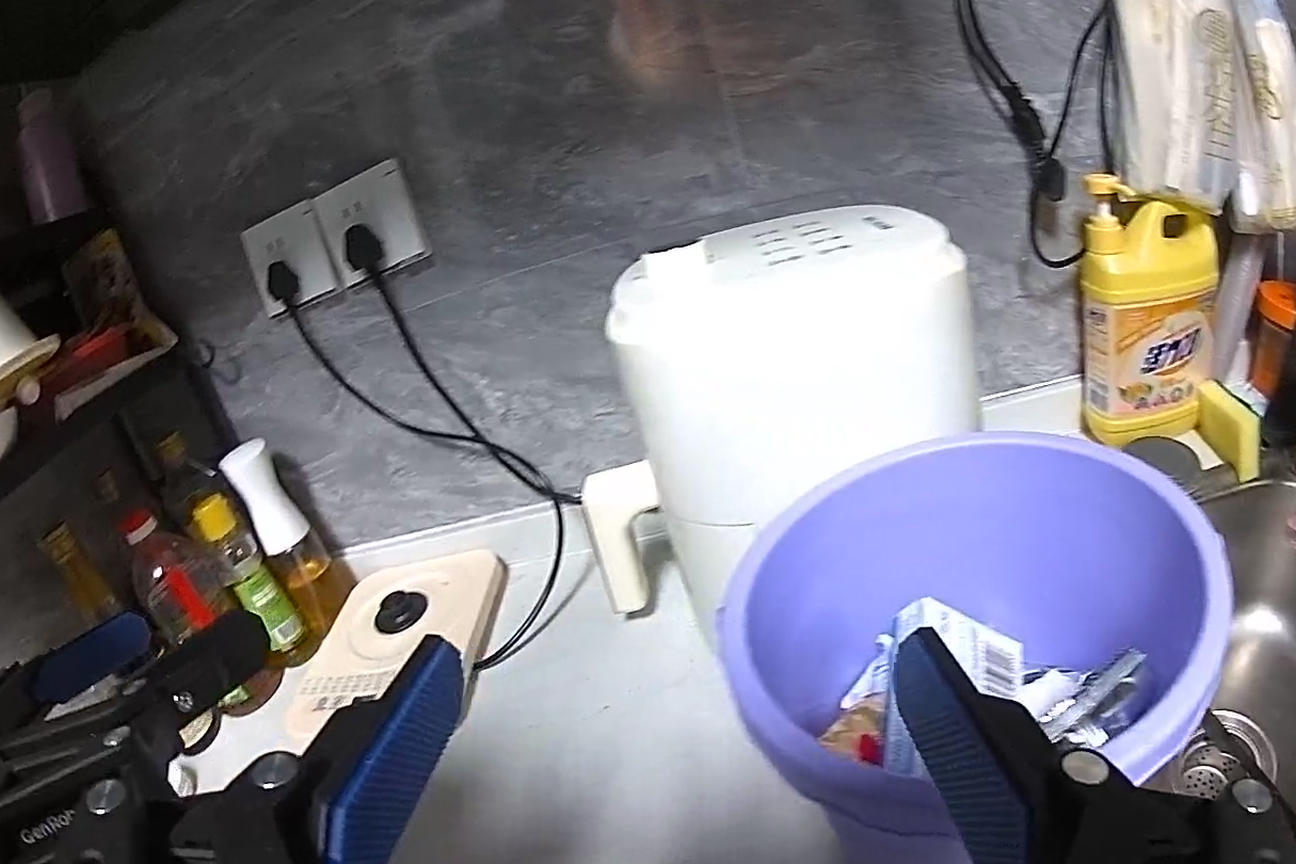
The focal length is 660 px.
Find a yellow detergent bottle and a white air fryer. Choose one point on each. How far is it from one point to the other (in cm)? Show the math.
Yellow detergent bottle: pixel (1147, 274), depth: about 41.7 cm
White air fryer: pixel (780, 351), depth: about 29.5 cm
Difference across the image: about 35.0 cm
Depth difference = 41.7 - 29.5 = 12.2 cm
Straight-line distance = sqrt(difference across the image^2 + depth difference^2) = sqrt(35.0^2 + 12.2^2) = 37.1 cm
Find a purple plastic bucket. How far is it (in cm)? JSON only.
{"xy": [1064, 544], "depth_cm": 27.4}
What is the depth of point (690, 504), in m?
0.353
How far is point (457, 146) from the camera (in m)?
0.454
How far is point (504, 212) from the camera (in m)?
0.482
